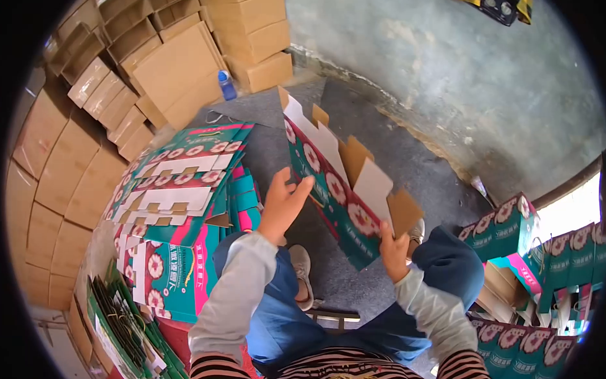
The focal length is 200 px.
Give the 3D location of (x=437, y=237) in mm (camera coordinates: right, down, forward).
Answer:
(423, 148, 513)

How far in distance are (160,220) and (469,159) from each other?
1.375 meters

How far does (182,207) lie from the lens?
0.523 metres

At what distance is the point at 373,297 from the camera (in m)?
0.658

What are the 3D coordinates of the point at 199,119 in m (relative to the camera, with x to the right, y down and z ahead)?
(-0.601, -0.406, 1.000)

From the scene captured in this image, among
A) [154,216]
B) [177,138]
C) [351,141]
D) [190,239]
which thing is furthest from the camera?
[177,138]

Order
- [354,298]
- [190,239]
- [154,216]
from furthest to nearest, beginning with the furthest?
[354,298], [154,216], [190,239]

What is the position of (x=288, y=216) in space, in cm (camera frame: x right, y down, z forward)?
(-2.2, 4.1, 30.4)

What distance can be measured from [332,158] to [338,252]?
0.470 metres

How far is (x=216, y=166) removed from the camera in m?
0.651

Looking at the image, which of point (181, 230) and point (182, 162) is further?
point (182, 162)

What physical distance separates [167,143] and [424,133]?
4.549ft

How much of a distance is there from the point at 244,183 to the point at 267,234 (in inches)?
20.64

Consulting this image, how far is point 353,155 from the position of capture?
0.368 m

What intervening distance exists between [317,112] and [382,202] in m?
0.235

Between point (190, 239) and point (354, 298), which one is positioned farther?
point (354, 298)

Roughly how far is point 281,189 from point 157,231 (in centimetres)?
47.3

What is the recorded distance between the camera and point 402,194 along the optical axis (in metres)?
0.297

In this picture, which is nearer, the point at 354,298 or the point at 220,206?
the point at 220,206

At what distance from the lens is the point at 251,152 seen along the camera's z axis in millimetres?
928

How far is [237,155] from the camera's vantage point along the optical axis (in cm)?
71.3

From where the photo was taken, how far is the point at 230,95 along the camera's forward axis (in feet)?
3.253

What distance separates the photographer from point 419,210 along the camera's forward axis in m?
0.274
